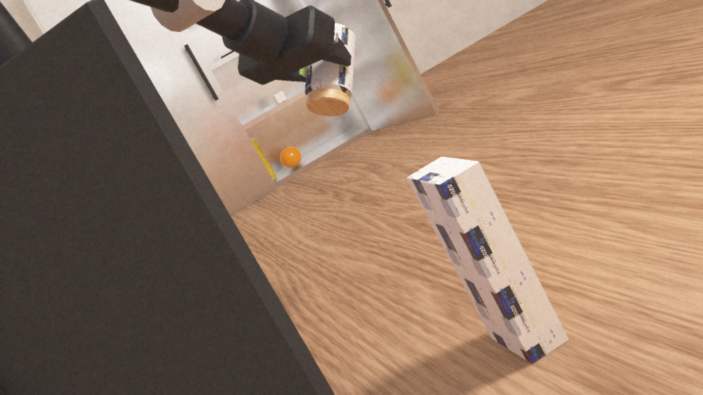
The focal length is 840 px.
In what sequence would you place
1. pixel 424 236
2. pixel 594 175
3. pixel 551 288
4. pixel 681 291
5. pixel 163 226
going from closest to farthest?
pixel 163 226, pixel 681 291, pixel 551 288, pixel 594 175, pixel 424 236

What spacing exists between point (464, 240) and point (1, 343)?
1.310 feet

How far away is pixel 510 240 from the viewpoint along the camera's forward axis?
28.55 inches

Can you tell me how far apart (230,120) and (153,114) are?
1.975 meters

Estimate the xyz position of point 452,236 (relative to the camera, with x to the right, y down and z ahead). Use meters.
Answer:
(0.090, 0.035, 0.753)

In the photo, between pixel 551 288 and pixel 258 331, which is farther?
pixel 551 288

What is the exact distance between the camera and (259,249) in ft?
5.651

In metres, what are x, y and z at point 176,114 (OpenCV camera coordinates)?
(-0.460, -0.220, 2.221)

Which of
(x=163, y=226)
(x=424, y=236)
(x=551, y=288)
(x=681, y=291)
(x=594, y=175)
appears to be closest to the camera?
(x=163, y=226)

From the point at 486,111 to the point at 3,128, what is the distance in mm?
1562

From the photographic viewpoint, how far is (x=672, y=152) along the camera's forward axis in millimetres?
1049

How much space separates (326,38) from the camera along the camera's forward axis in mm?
990

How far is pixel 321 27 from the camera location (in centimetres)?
98.6

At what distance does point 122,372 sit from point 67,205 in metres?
0.090

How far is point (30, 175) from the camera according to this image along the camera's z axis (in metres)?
0.366

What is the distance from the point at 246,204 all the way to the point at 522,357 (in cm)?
159.9

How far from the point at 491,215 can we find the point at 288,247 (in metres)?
0.930

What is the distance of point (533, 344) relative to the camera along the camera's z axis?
740mm

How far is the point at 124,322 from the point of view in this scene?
382mm

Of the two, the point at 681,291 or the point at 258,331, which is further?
the point at 681,291

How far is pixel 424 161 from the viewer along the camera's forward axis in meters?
1.710

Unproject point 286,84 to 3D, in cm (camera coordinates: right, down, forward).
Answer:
(-19.2, -33.6, 249.3)
